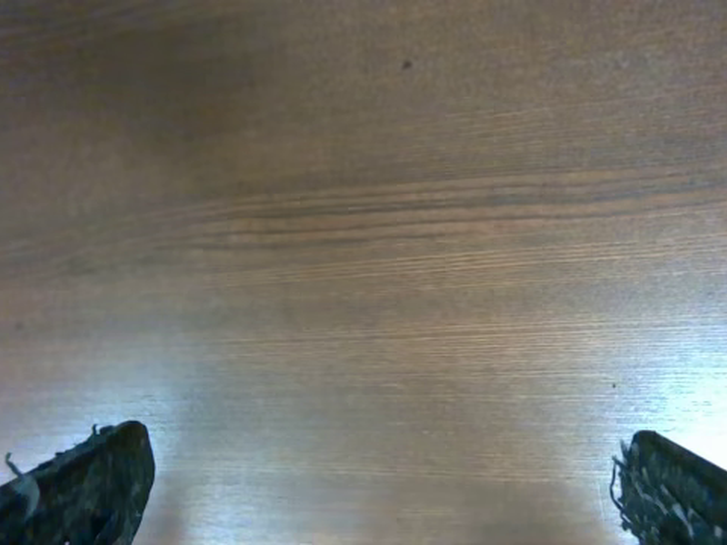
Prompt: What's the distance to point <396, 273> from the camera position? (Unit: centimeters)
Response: 33.7 cm

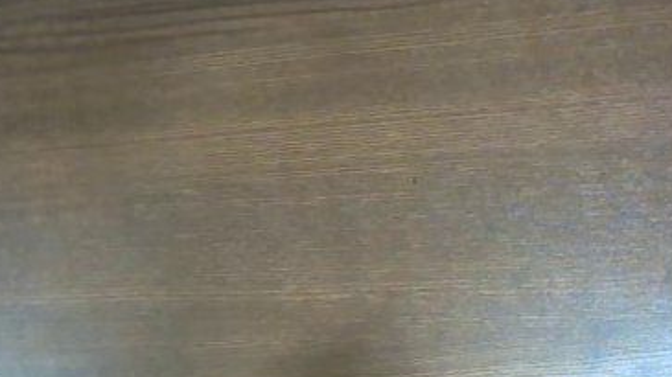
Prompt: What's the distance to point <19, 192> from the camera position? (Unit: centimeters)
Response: 39.5 cm

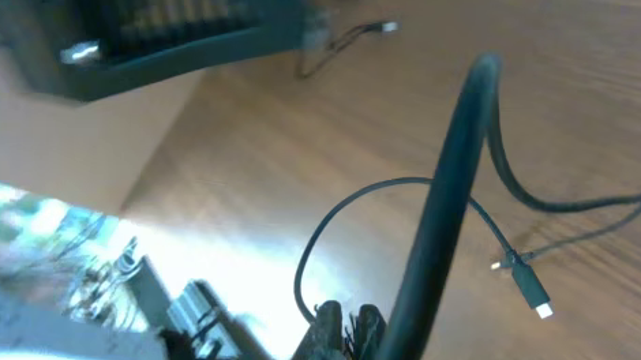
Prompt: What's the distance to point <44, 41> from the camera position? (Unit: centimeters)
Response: 11.8 cm

